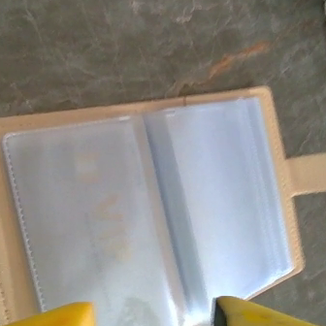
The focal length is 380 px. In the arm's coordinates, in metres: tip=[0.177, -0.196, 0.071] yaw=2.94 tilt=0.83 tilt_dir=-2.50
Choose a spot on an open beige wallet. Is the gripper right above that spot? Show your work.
Open beige wallet: at (135, 224)
Spot straight below the gripper: (71, 291)
Gap right in the image ≈ 0.026 m
Gap up in the image ≈ 0.024 m
Image right, in the arm's axes = (cos(yaw), sin(yaw)) = (cos(2.94), sin(2.94)) = (-0.980, 0.200)
Image up, in the arm's axes = (-sin(yaw), cos(yaw)) = (-0.200, -0.980)
Move = gap right · image right + gap up · image up = 0.026 · (-0.980, 0.200) + 0.024 · (-0.200, -0.980) = (-0.030, -0.018) m
Target = tip + move = (0.177, -0.196) + (-0.030, -0.018) = (0.147, -0.214) m
Length of the move = √((-0.030)² + (-0.018)²) = 0.035 m
Lined up (within 0.02 m)? 0.035 ≥ 0.02, so no
